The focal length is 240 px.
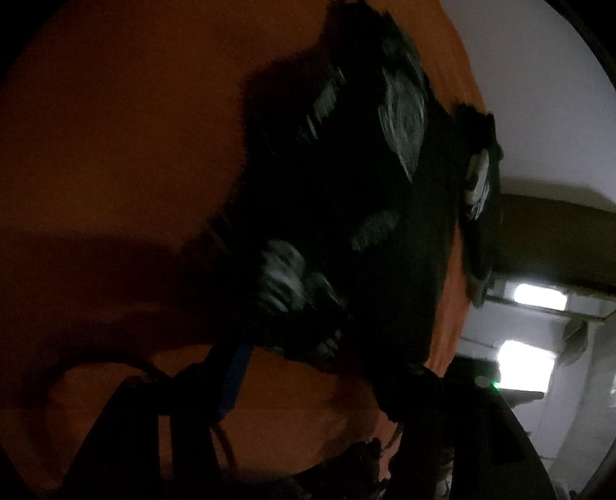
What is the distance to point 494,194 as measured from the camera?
1.269 ft

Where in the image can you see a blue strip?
(235, 381)

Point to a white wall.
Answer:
(520, 96)

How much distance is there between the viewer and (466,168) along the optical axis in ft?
1.007

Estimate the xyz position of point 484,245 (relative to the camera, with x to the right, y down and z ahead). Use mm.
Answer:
(390, -30, 416)

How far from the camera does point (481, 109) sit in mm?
549

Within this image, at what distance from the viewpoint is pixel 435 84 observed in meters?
0.259

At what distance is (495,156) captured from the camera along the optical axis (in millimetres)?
338

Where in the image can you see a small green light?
(495, 385)

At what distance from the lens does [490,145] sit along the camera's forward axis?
12.35 inches

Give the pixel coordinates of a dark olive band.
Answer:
(547, 239)

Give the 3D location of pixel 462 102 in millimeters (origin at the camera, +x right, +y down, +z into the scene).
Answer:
(351, -353, 362)

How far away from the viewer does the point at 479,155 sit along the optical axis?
295 mm

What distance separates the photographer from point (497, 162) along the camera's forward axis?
1.165 ft
